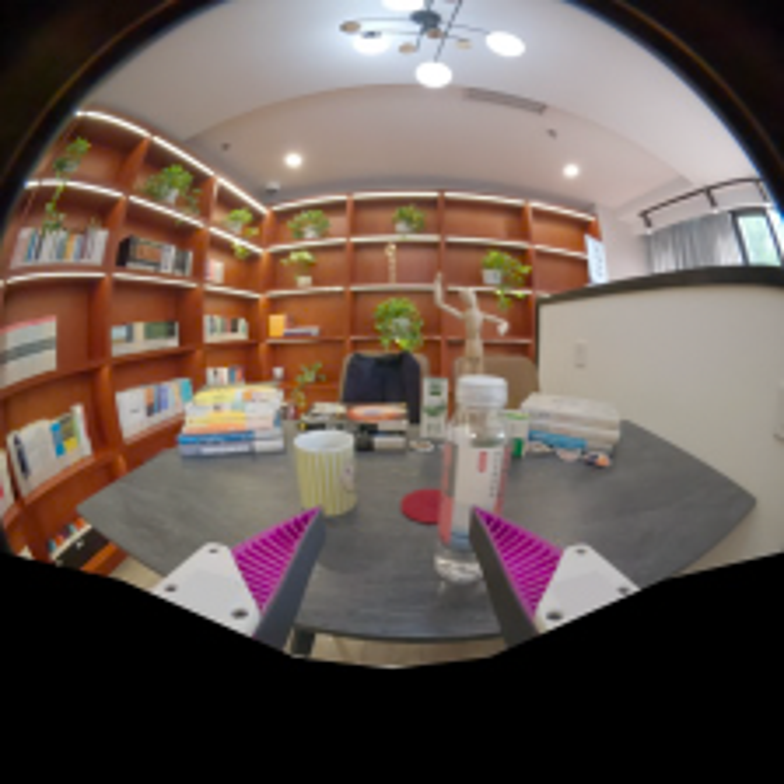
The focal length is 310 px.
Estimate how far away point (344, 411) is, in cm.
71.6
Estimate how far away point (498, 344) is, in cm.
268.7
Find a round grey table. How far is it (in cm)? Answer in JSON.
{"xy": [211, 509], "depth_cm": 34.8}
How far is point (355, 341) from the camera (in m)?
2.727
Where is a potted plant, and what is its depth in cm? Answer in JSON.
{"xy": [397, 330], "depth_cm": 248.2}
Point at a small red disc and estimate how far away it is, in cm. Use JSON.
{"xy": [428, 505], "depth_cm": 39.4}
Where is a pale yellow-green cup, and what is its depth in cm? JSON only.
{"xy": [327, 467], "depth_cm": 35.2}
